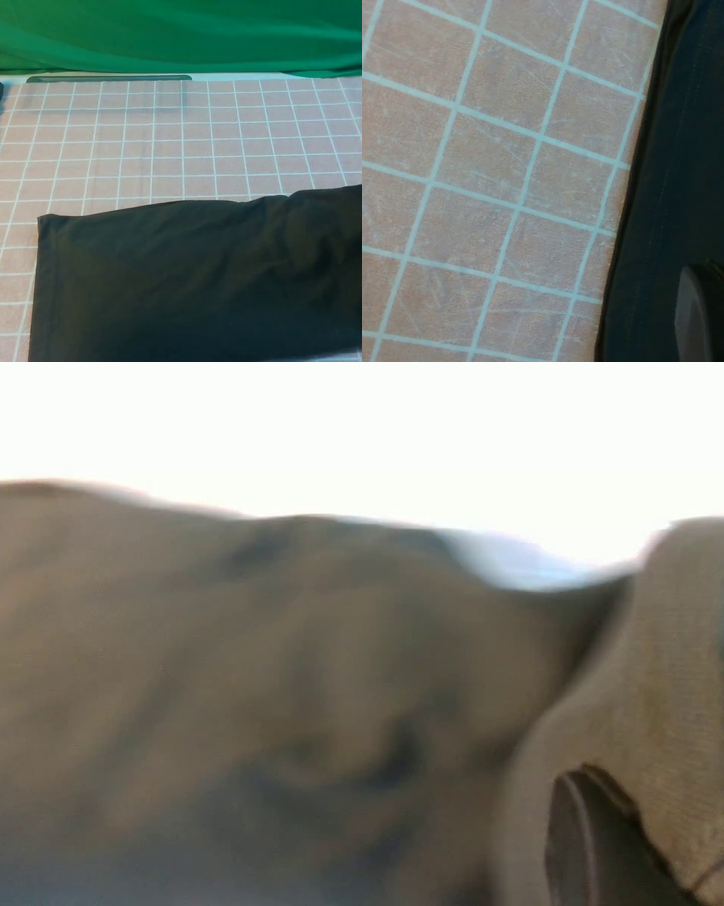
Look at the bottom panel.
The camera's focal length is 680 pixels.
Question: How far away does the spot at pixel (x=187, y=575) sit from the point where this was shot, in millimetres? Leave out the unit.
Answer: 345

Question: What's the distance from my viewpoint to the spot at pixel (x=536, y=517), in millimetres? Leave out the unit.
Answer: 310

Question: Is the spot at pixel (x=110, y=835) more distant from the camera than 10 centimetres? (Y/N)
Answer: Y

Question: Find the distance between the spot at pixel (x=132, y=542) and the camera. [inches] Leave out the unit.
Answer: 14.0

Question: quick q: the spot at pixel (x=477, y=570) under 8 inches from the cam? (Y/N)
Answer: N

